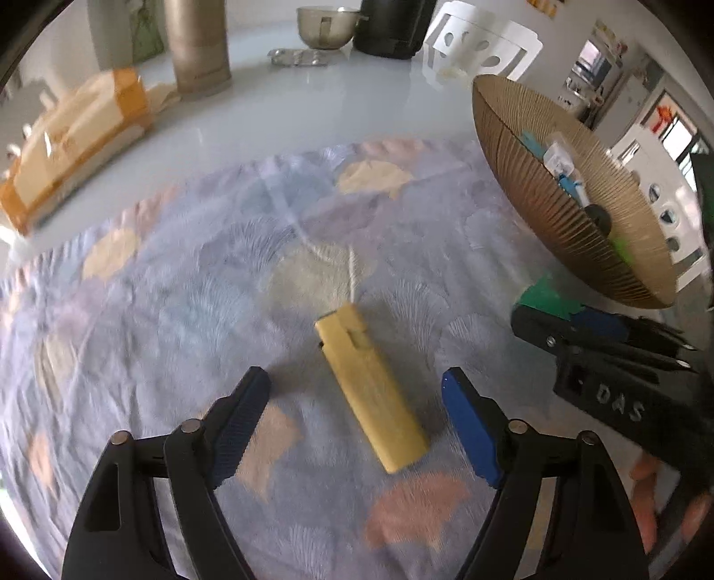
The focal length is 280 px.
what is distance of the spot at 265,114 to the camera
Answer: Around 201 millimeters.
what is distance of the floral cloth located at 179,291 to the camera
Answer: Around 125 millimeters.
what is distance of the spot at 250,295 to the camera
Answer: Around 132 millimeters.
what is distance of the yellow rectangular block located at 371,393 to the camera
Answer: Around 111 millimeters.
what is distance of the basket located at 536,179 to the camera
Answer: Around 116 millimeters.
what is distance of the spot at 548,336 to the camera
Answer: Around 106 millimeters.
